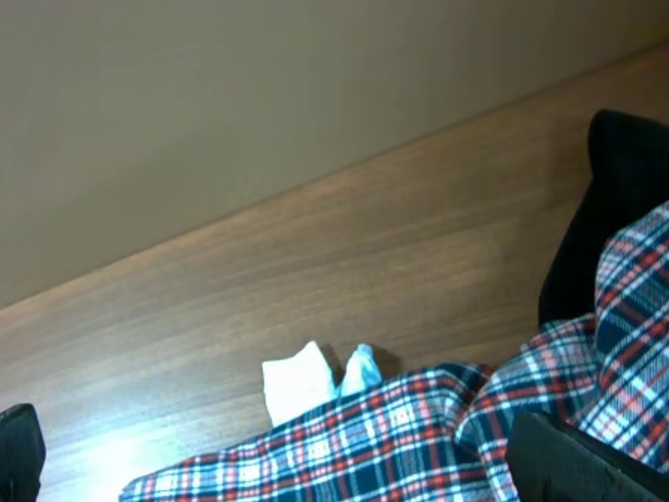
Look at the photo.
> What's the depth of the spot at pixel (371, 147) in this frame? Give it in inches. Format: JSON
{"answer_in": 22.7}
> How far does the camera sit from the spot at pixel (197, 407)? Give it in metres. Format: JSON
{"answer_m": 0.522}
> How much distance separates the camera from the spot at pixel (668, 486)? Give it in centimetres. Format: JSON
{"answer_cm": 6.8}
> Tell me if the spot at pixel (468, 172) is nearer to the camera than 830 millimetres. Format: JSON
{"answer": true}
